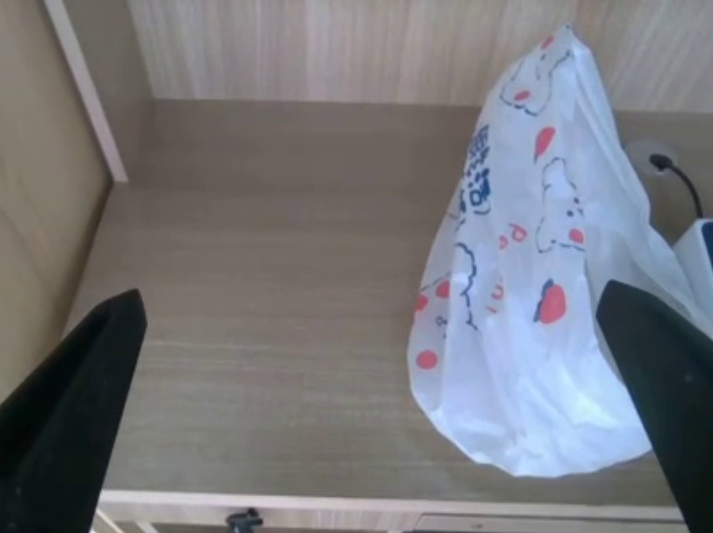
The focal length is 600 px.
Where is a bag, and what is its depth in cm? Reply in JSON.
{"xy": [527, 304], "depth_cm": 37.2}
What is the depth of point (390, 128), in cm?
64.7
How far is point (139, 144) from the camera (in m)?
0.62
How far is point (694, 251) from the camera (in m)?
0.48
